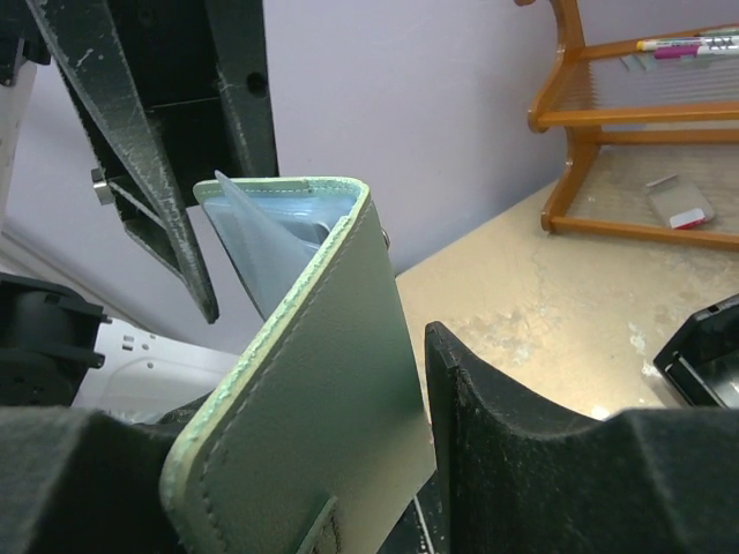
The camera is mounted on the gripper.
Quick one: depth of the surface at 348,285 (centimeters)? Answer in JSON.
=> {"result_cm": 8.9}
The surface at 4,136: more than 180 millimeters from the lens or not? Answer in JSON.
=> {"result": true}
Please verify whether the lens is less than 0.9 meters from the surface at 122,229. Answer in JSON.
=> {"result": true}
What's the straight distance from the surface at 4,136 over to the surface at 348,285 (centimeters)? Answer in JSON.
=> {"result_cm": 25.7}
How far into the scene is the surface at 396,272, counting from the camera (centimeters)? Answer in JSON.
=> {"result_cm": 76.7}
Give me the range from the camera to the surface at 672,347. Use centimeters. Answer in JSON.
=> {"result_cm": 41.1}
